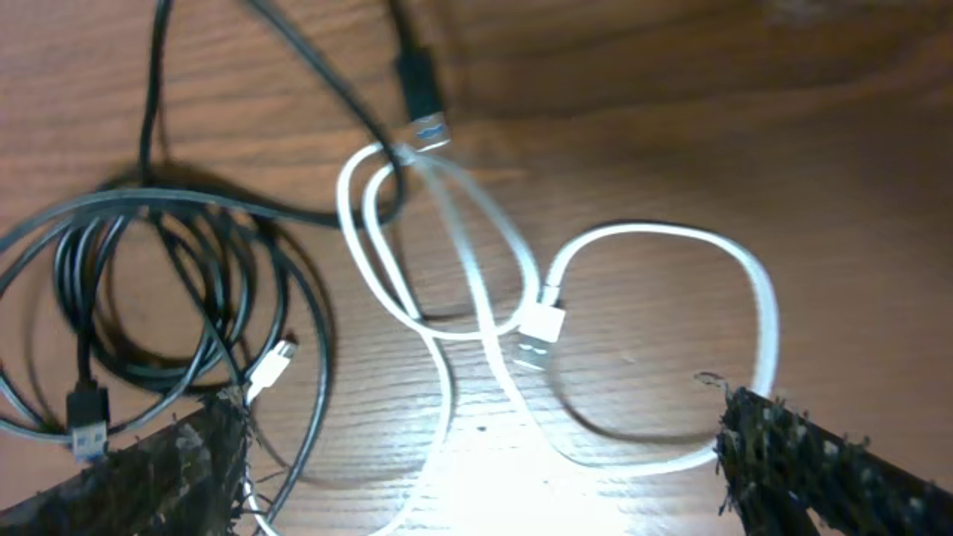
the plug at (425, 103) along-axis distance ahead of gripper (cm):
14.4
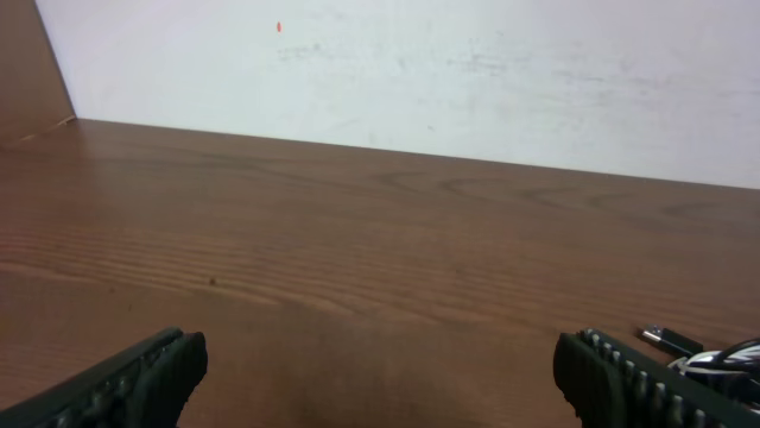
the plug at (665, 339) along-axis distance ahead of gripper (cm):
16.7
